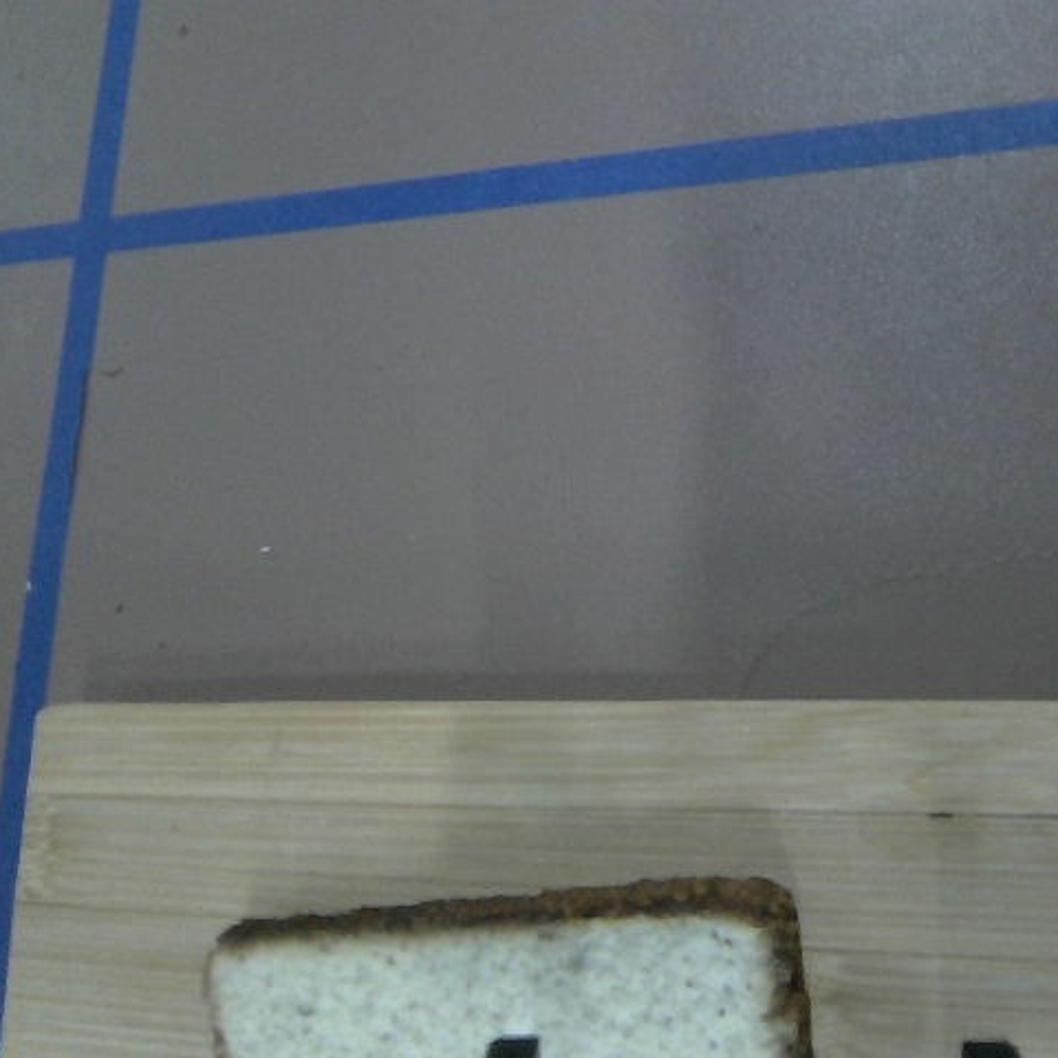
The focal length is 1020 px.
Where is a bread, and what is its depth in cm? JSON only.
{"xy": [684, 968], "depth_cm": 17.0}
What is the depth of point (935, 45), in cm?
22.3
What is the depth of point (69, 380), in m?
0.266
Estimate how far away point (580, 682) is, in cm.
21.6
